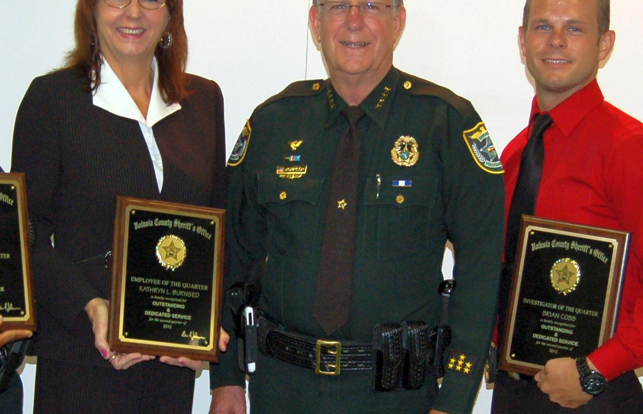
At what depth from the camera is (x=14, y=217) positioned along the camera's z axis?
2.27 metres

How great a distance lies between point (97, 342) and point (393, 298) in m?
0.69

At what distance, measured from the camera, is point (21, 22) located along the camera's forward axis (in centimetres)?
352

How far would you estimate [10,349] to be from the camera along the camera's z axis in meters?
2.37

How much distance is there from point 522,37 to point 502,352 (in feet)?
2.61

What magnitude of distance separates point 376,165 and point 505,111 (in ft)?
3.90

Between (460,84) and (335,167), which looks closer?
(335,167)

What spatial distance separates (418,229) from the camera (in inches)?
98.2

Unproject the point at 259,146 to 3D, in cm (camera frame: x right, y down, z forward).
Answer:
(-16, -15, 261)

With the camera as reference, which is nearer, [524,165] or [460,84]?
[524,165]

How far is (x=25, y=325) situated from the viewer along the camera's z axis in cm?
229

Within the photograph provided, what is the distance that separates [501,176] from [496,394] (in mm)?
550

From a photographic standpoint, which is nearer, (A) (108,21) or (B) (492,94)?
(A) (108,21)

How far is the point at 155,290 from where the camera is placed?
230 cm

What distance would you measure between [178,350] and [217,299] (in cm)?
15

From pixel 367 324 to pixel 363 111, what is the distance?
52 cm

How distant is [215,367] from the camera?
8.48 ft

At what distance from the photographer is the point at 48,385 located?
2.38m

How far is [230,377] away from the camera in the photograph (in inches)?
102

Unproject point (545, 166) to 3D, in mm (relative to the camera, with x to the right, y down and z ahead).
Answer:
(548, -96, 2638)

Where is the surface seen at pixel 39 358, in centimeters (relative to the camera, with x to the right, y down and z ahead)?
(-67, 36, 242)
